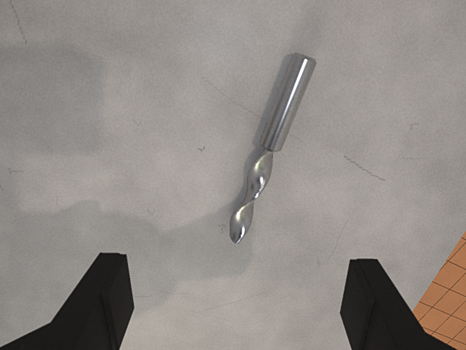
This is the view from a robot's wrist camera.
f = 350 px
<question>What is the remaining forward travel for the fingers to reach the drill bit? Give it in centimeters. Round it.</question>
<answer>6</answer>
<question>In the photo, does the drill bit appear to the left of the hand?</question>
<answer>no</answer>
<question>Left or right of the gripper: the spot at (181,93)?</question>
<answer>left</answer>
<question>Would the spot at (17,64) remain out ahead of the end effector after it moves 5cm forward?</question>
<answer>yes</answer>
<question>Must the end effector translate rightward to align with the spot at (17,64)?</question>
<answer>no</answer>
<question>Does the TCP fall short of the spot at (449,170) after 4cm along its heading?</question>
<answer>yes</answer>
<question>In the gripper's own coordinates, how far up or down is the spot at (17,64) from its approach axis? Give it in centimeters. Round it. Count down as positive.</question>
<answer>-5</answer>
<question>Distance from the jaw tips to the spot at (181,93) along the approach axis? Give it in centimeters. Round it.</question>
<answer>7</answer>
